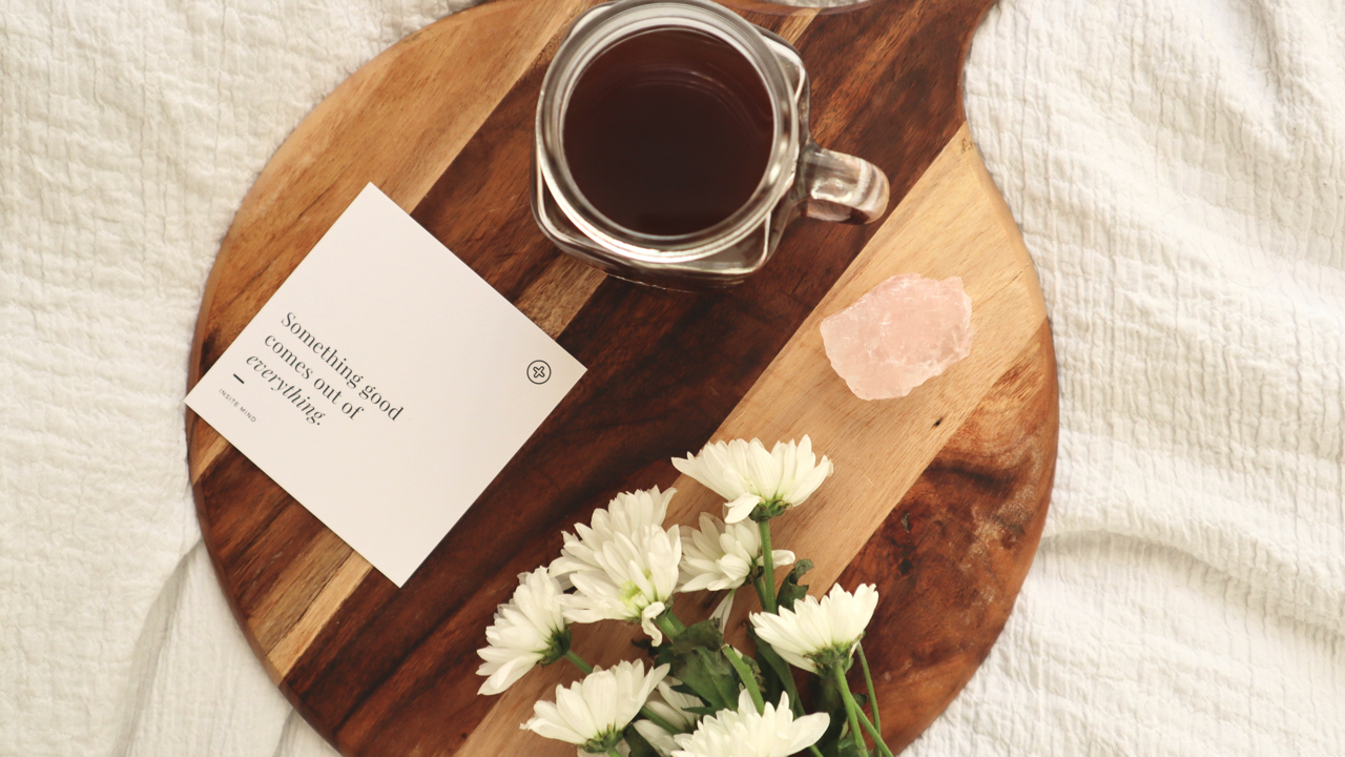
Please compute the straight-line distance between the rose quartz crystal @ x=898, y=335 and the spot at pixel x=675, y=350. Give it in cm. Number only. 7.7
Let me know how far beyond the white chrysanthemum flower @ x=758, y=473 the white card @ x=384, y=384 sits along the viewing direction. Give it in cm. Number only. 5.0
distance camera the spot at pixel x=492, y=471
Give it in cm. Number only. 35.9
